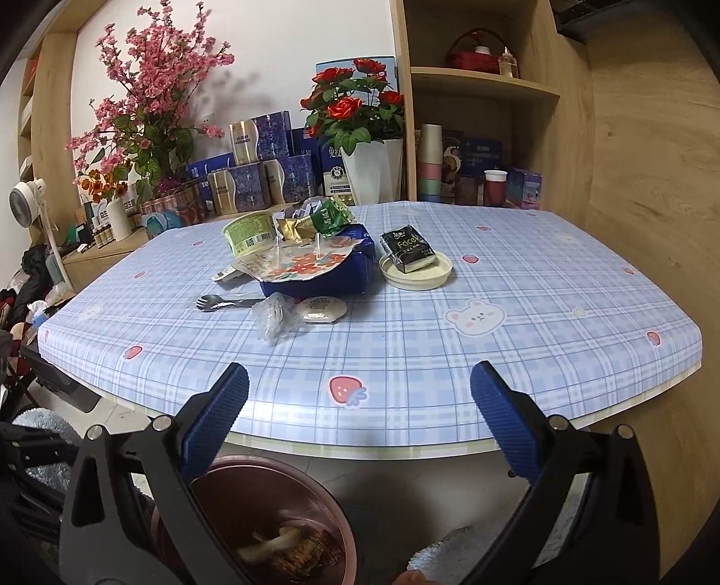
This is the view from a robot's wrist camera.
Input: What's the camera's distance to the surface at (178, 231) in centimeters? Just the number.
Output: 69.5
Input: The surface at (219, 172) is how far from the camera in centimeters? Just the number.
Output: 83.1
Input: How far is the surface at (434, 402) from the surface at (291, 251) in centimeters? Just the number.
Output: 22.0
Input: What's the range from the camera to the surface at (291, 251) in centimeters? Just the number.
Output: 30.7
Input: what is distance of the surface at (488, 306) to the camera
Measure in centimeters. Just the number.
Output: 28.0
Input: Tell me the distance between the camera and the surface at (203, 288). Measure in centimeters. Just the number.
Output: 36.0
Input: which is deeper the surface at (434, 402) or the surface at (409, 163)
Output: surface at (409, 163)
